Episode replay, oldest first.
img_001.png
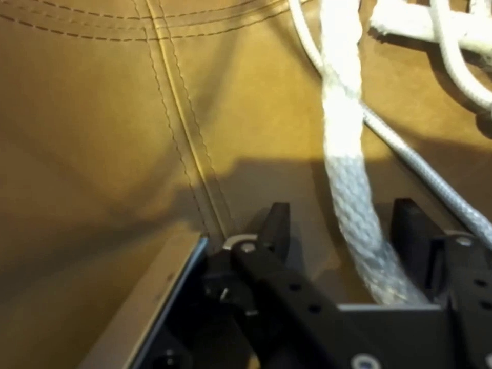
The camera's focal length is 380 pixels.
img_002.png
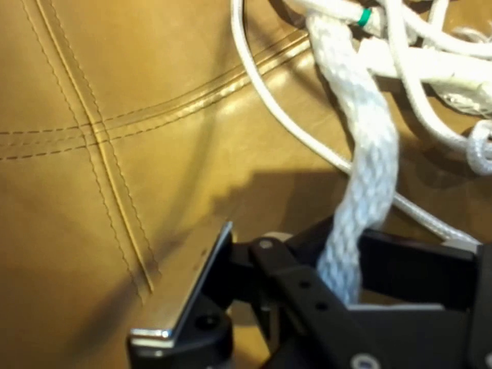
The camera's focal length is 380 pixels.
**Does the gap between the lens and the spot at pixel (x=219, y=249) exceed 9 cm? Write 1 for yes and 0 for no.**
1

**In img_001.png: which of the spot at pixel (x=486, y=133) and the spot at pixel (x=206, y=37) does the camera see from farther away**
The spot at pixel (x=206, y=37)

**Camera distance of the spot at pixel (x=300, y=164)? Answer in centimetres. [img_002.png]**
19.0 cm

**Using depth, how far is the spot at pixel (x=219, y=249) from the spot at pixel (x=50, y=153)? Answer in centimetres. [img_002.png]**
12.1 cm

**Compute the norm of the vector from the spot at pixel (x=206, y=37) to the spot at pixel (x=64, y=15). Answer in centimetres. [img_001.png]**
7.1 cm

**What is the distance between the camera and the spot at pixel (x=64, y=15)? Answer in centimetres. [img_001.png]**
19.3 cm

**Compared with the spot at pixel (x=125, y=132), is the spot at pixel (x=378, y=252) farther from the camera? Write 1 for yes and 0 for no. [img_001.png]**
0

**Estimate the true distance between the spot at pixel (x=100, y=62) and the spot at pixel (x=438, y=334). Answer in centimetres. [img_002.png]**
20.9 cm

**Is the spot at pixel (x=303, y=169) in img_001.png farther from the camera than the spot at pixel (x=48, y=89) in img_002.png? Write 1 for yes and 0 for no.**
0

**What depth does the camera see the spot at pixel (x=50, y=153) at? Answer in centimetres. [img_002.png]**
19.6 cm

